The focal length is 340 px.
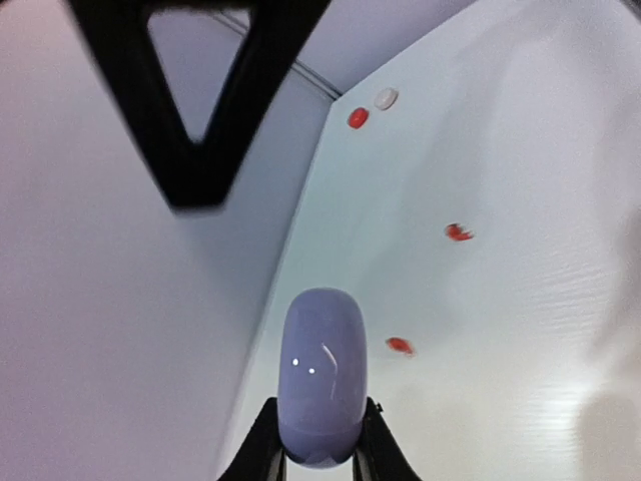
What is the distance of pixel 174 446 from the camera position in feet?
1.572

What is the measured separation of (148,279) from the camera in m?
0.530

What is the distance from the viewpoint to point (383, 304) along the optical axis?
39.5cm

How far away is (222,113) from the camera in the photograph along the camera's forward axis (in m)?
0.081

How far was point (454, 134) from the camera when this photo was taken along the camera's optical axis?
42.7 cm

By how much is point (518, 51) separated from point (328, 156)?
44.9 cm

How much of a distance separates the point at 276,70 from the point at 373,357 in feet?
1.141

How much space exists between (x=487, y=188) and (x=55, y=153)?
660 mm

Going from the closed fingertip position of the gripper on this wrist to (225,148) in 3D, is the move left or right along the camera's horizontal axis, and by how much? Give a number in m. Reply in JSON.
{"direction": "left", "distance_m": 0.025}

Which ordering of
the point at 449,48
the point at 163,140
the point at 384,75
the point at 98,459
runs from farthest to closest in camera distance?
the point at 384,75, the point at 449,48, the point at 98,459, the point at 163,140

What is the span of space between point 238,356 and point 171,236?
0.820 ft

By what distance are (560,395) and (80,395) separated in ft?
2.014

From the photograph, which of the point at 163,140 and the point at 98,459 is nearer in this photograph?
the point at 163,140

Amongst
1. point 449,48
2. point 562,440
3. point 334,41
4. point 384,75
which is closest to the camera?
point 562,440

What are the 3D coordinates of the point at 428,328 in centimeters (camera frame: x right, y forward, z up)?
(11.2, 32.7, -9.4)

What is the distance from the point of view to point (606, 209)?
21.8 cm

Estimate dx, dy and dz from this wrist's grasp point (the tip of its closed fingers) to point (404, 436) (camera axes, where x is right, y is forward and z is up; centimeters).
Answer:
(8.2, 18.9, -13.9)

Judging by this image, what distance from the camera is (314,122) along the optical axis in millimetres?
854

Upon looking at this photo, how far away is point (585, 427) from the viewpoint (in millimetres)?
162

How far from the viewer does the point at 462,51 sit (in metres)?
0.497

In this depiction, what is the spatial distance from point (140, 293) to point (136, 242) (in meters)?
0.088

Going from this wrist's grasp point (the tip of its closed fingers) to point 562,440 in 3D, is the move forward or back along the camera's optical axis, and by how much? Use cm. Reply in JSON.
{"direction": "forward", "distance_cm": 7.8}

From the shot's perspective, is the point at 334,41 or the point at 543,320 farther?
the point at 334,41

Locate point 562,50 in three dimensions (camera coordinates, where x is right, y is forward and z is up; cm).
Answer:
(31.2, 31.4, 23.6)

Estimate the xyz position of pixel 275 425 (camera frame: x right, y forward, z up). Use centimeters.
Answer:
(-1.1, 7.7, -4.8)

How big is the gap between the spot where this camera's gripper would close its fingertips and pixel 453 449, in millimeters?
226

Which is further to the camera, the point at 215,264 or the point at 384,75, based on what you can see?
the point at 384,75
